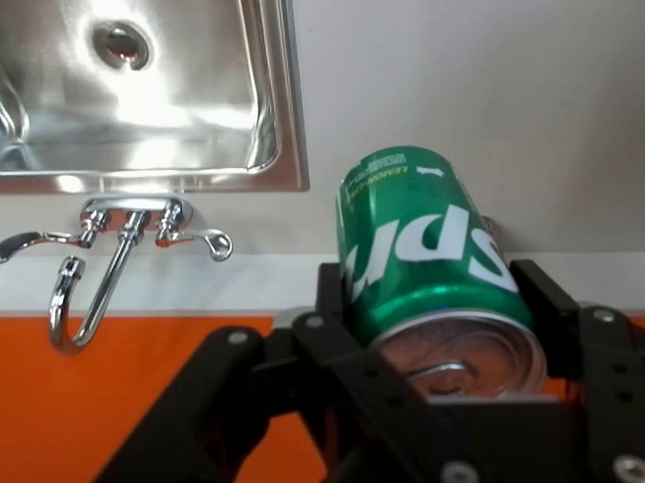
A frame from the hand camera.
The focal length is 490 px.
1. Which of point (160, 422) and point (193, 291) is at the greater distance from the camera?
point (193, 291)
2. Looking at this photo, is point (54, 335) or point (168, 185) farther from where the picture was taken?
point (168, 185)
3. Is the camera more than 1.5 metres away from point (55, 238)? Yes or no?
No
4. Compute the norm of the vector from point (516, 216) to point (168, 185). Measure in metres. Digits only.
0.468
